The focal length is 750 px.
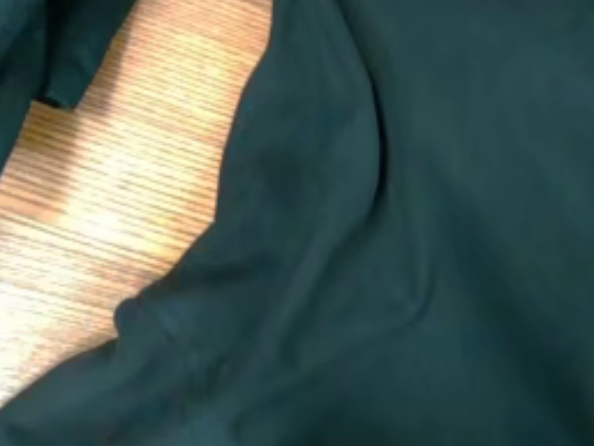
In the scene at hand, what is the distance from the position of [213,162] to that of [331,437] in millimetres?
112

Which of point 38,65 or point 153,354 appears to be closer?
point 38,65

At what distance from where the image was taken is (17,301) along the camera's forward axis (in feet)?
0.88

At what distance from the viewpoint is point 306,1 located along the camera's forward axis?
0.858ft

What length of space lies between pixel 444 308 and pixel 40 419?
0.508 feet

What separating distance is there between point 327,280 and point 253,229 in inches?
1.29

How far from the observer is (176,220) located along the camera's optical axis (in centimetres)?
27.4

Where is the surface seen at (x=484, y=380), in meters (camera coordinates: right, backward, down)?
(0.071, -0.288, 0.060)

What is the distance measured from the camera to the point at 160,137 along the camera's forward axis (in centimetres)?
27.0

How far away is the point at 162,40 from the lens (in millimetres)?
266

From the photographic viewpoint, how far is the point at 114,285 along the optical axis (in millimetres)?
273

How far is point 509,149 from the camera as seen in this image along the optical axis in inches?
11.03

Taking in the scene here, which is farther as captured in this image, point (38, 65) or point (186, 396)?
point (186, 396)

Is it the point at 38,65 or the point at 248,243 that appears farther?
the point at 248,243

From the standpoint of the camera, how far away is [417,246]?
27.8cm

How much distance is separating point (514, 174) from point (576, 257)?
0.04 metres

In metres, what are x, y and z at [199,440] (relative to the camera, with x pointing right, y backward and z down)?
(-0.036, -0.269, 0.079)

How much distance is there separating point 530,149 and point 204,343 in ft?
0.46

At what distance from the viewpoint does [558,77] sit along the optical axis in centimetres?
28.0

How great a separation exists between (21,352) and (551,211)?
20.4 centimetres

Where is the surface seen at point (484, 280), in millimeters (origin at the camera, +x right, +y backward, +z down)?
(70, -284, 22)
